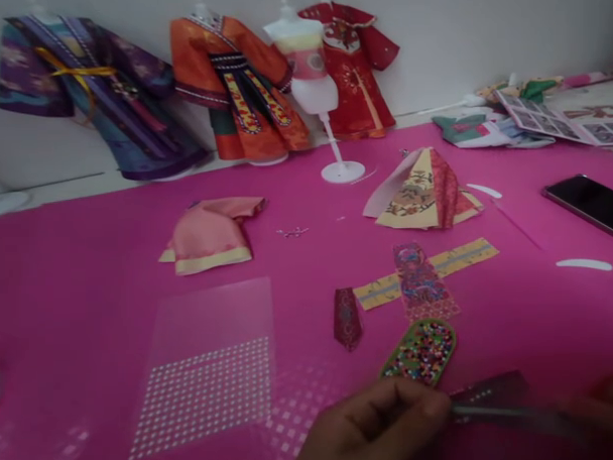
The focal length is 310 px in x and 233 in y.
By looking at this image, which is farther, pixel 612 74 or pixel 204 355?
pixel 612 74

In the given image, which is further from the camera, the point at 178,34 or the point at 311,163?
the point at 311,163

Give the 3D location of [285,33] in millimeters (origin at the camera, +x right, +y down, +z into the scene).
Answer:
(-21, -236, 287)

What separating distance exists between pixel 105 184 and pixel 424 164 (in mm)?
459

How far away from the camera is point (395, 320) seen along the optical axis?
27.4 centimetres

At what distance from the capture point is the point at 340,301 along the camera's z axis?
1.002 feet

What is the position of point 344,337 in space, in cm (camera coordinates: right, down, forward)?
(3.4, 11.6, 27.8)

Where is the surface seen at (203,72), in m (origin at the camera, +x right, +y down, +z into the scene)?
(-0.112, -0.236, 0.394)

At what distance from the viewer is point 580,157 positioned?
0.365 metres

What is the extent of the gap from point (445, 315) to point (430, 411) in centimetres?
10.7

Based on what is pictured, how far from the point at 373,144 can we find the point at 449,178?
0.192 meters

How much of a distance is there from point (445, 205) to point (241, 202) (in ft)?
0.803

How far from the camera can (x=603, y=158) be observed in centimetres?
35.3

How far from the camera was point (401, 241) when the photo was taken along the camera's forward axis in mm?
334

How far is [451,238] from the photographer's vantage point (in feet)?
1.047

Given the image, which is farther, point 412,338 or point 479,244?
point 479,244

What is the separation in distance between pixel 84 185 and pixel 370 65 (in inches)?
18.85

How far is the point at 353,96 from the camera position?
466 millimetres

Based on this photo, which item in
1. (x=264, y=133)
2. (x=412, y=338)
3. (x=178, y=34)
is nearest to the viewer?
(x=412, y=338)

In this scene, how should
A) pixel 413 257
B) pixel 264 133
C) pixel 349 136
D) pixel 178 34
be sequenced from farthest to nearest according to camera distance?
pixel 349 136 → pixel 264 133 → pixel 178 34 → pixel 413 257

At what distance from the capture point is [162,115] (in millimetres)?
487

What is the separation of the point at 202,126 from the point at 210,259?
0.297m

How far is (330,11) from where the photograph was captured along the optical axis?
1.275 ft
